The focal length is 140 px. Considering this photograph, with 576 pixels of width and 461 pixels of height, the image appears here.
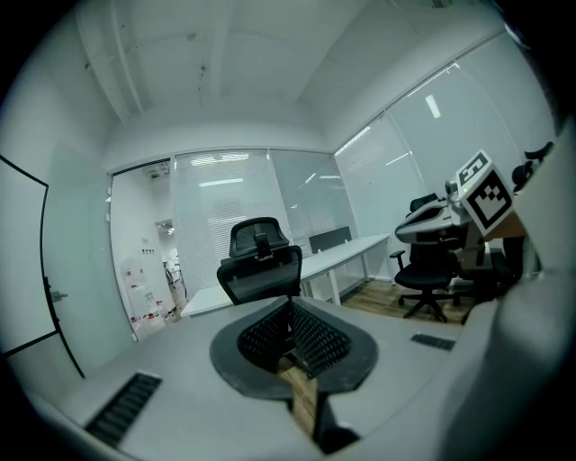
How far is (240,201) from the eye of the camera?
5.376 feet

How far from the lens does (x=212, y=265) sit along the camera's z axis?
1401 millimetres

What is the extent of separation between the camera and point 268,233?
2.646 feet

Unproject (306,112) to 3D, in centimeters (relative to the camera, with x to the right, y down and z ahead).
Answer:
(41.1, -261.0, 242.2)

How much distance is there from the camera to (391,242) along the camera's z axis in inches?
69.54

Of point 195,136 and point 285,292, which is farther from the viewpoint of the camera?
point 195,136

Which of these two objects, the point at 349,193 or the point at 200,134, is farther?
the point at 349,193

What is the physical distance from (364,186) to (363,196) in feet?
0.55

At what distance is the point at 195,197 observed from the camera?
4.699 ft

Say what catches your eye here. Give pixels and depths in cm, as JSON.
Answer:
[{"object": "chair", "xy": [262, 266], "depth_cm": 75.9}]

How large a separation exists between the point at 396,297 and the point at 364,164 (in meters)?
2.06

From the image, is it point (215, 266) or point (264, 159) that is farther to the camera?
point (264, 159)

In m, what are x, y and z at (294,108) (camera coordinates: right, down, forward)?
(0.148, -2.592, 2.312)

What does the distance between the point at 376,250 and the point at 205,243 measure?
2519 millimetres

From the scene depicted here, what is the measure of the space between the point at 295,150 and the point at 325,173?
646mm

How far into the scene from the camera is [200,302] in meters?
0.92

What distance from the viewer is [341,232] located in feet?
7.05

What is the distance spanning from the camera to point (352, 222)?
2305 mm
